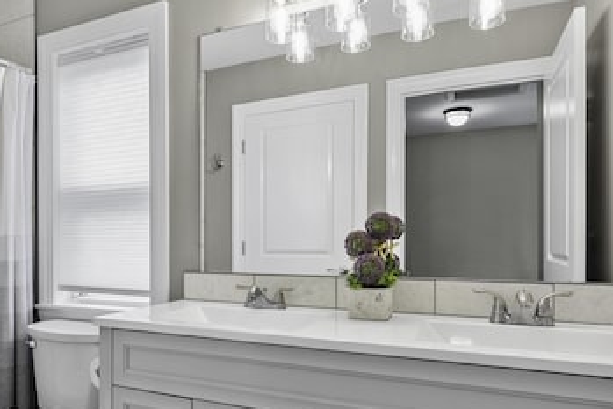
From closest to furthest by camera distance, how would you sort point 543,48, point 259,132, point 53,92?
point 543,48
point 259,132
point 53,92

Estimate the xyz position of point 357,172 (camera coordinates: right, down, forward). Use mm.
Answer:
(162, -101, 1676)

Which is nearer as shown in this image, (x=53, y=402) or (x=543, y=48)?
(x=543, y=48)

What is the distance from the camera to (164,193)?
1963 millimetres

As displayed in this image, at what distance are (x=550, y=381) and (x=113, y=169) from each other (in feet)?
6.16

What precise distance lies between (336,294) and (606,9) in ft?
3.74

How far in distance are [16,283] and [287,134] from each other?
4.67ft

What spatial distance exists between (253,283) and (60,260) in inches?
43.3

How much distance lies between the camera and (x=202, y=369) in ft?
4.14

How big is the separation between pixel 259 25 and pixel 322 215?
76cm

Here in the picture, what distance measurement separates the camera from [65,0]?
228 cm

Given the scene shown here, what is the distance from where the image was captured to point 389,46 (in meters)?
1.69

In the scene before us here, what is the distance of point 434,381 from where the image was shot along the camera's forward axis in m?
1.05

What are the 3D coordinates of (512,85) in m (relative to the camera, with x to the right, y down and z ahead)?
(0.60, -0.35, 1.55)

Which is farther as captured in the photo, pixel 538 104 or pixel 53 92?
pixel 53 92

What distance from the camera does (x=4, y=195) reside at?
205cm

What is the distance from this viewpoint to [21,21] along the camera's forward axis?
2.37 metres

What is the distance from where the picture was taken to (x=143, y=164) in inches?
84.1

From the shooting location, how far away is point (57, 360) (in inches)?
74.4

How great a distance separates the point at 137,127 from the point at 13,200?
25.6 inches

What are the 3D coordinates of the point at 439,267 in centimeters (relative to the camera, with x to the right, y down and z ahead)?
(41, 20, 158)

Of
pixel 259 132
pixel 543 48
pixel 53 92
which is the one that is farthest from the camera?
pixel 53 92
